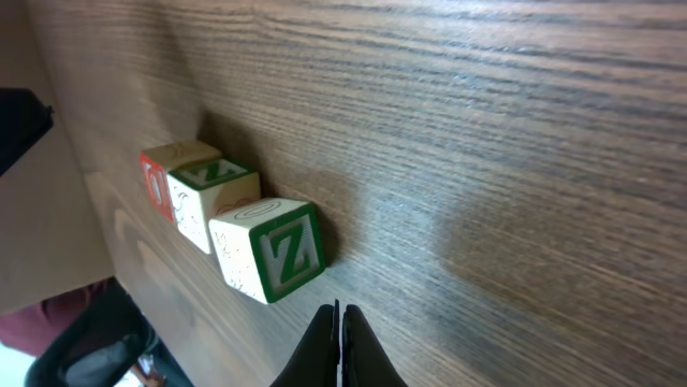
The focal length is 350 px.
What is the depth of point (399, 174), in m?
0.102
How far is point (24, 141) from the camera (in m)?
0.154
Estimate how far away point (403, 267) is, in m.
0.113
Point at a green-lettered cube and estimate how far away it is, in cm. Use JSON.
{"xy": [265, 234], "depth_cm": 12.1}
